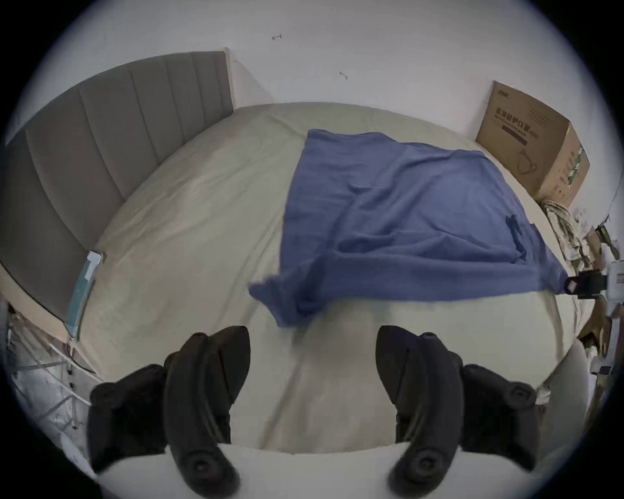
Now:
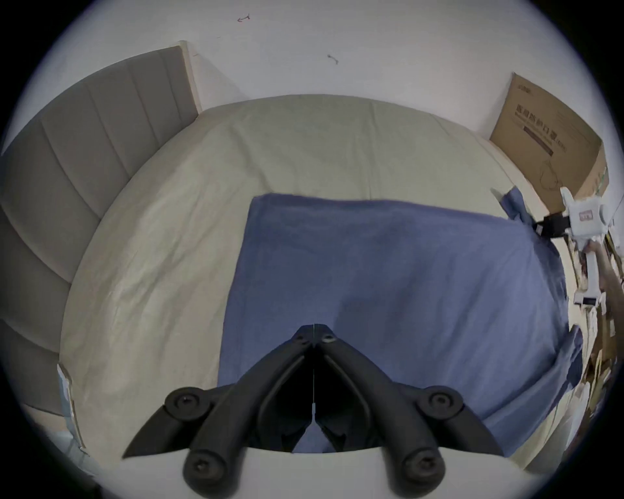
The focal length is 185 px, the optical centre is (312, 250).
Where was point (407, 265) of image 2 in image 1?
[386, 169]
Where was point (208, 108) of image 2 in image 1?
[241, 106]
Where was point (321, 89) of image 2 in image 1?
[333, 98]
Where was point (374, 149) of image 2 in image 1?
[369, 131]
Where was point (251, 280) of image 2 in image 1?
[303, 166]
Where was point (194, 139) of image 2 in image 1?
[240, 121]
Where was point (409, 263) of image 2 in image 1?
[388, 169]
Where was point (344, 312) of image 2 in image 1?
[353, 178]
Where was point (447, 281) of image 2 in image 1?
[412, 179]
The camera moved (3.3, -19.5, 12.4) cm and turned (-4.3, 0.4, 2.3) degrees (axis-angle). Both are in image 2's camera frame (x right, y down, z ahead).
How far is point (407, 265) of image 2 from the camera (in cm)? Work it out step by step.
Same point in image 1: (386, 169)
Lens distortion: too large to triangulate
Depth by eye ≈ 17.4 cm
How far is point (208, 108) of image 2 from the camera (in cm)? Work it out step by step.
Same point in image 1: (241, 106)
Lens distortion: too large to triangulate
Depth by eye ≈ 58.1 cm
